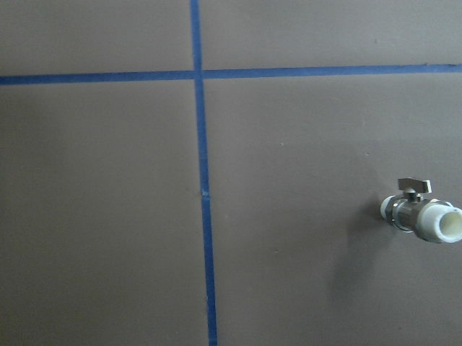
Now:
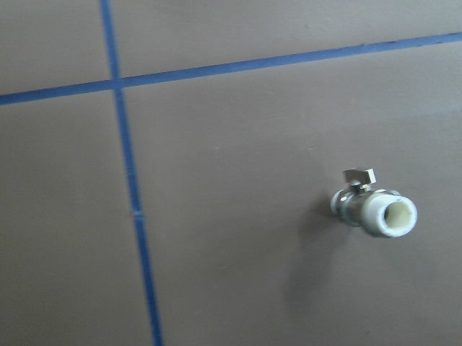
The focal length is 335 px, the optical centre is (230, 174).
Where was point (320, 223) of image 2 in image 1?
[369, 224]
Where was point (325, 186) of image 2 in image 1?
[377, 191]
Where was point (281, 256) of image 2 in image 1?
[330, 248]
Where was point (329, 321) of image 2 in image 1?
[364, 314]
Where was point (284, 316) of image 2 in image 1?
[324, 303]
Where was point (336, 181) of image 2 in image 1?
[387, 187]
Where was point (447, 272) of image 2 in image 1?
out of view
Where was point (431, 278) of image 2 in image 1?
out of view
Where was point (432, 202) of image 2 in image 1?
out of view
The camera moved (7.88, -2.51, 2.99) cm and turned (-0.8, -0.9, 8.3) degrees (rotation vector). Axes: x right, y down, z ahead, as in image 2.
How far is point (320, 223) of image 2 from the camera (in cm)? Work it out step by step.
Match in image 1: (369, 224)
Lens distortion: small
With the camera's turn undone = (369, 224) rotated by (0.8, 0.9, -8.3) degrees = (380, 199)
Parallax in x = 380 - 320 = 60 px
Pixels from centre = 380 - 230 = 150 px
Depth = (focal length * move right - pixels from centre * move ahead) / parallax = (335 * 7.88 - 150 * 2.99) / 60 = (2639.8 - 448.5) / 60 = 2191.3 / 60 = 36.5 cm
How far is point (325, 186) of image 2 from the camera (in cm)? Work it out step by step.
Match in image 1: (377, 191)
Lens distortion: small
With the camera's turn undone = (377, 191) rotated by (0.8, 0.9, -8.3) degrees = (384, 165)
Parallax in x = 384 - 325 = 59 px
Pixels from centre = 384 - 230 = 154 px
Depth = (focal length * move right - pixels from centre * move ahead) / parallax = (335 * 7.88 - 154 * 2.99) / 59 = (2639.8 - 460.46) / 59 = 2179.34 / 59 = 36.9 cm
